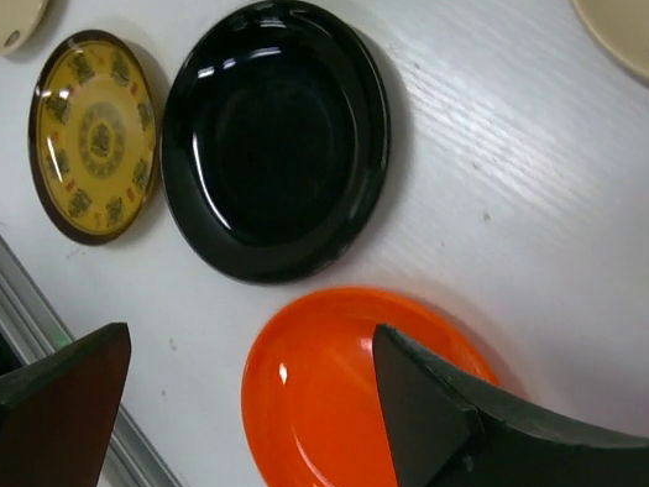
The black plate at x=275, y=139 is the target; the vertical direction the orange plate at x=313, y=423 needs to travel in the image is up.
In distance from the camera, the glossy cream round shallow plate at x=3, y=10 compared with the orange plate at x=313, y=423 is farther.
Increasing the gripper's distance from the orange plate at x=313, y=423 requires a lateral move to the left.
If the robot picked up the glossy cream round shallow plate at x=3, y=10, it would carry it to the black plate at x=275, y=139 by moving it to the right in the frame.
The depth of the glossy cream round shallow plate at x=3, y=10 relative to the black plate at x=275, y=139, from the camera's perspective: farther.
